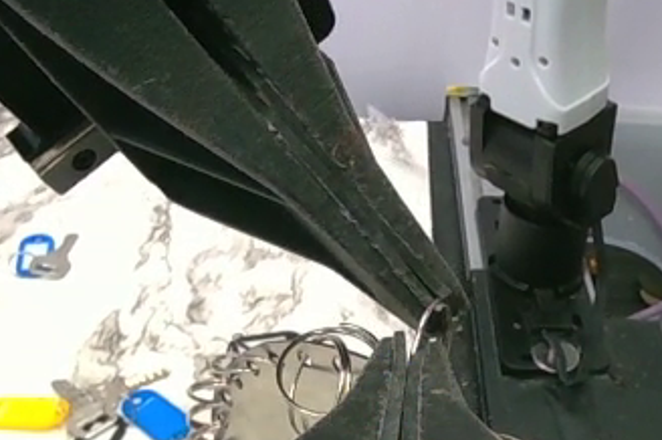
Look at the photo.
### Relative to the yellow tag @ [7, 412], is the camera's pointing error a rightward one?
yes

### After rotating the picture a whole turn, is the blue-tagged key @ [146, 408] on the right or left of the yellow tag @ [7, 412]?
right

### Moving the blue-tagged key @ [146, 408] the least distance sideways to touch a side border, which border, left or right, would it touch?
left

